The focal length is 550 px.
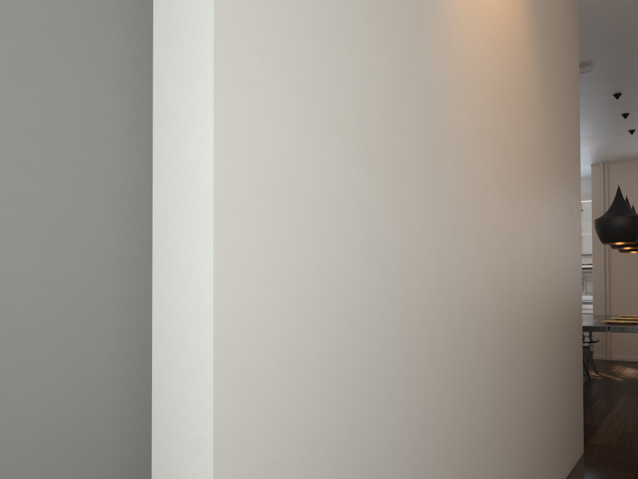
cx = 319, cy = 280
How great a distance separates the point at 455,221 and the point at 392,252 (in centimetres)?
42

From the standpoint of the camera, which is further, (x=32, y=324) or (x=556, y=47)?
(x=556, y=47)

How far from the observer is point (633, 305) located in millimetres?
7618

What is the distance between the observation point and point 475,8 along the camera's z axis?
1770 mm

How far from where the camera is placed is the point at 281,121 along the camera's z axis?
0.93 m

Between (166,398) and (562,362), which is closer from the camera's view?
(166,398)

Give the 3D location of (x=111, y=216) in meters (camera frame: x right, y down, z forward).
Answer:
(-0.68, -0.21, 1.81)

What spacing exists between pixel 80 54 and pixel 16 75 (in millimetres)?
233

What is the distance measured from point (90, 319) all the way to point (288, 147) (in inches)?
43.2

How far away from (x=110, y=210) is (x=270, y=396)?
46.0 inches

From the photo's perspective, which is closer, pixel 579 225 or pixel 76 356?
pixel 76 356

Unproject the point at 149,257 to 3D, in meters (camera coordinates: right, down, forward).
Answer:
(-0.59, -0.08, 1.93)

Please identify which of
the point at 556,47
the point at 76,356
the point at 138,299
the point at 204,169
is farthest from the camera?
the point at 556,47

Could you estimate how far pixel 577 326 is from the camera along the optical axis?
10.5 ft

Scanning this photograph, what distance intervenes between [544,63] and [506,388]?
156cm

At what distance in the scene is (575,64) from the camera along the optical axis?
10.7 ft

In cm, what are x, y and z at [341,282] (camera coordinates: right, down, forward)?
(4, 0, 108)

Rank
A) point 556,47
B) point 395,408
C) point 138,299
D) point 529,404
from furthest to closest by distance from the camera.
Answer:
point 556,47 > point 529,404 > point 138,299 > point 395,408

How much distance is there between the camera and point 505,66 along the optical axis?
80.4 inches

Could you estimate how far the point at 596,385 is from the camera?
5678mm

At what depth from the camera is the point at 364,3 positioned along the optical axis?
117cm

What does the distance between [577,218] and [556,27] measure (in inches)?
42.3

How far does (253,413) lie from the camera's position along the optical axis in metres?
0.86
